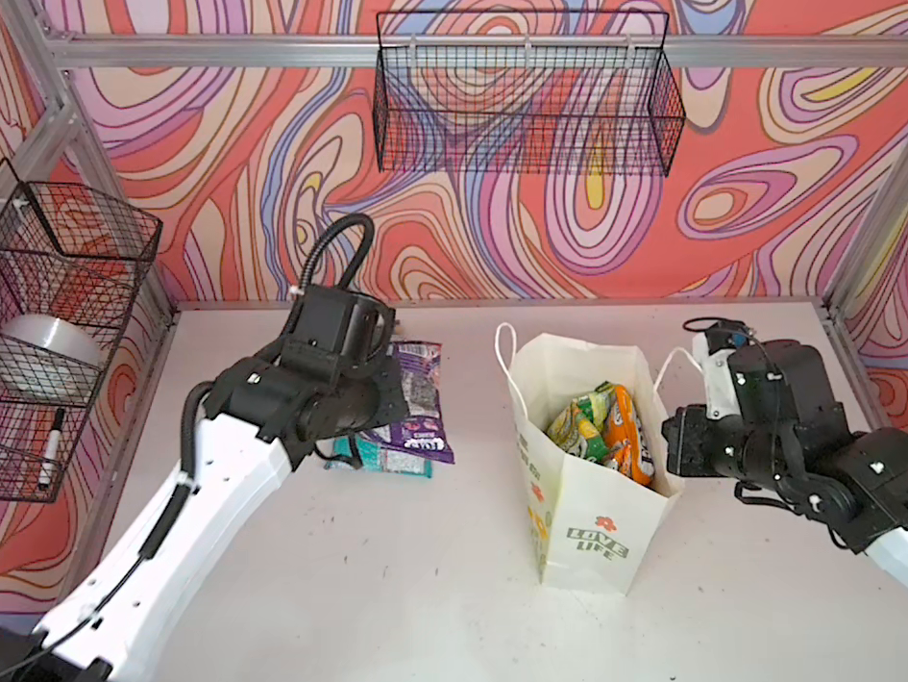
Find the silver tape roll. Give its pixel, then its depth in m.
(56, 341), 0.749 m
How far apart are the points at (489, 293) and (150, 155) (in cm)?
58.6
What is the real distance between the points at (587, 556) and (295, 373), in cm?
46.4
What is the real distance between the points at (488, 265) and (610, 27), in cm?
42.7
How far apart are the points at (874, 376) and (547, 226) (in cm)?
61.2
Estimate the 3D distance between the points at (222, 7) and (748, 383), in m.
0.80
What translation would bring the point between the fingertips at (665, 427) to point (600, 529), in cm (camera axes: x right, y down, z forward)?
-6.2, 11.9, 4.5
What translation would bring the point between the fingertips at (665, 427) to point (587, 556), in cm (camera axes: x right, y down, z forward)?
-7.0, 16.0, 8.4
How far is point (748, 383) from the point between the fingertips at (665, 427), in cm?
20.6
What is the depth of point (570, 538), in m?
0.83
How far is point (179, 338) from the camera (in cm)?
118.9
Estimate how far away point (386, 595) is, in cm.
92.2
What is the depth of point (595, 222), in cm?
116.2
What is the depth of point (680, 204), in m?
1.14
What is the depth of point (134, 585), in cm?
43.1
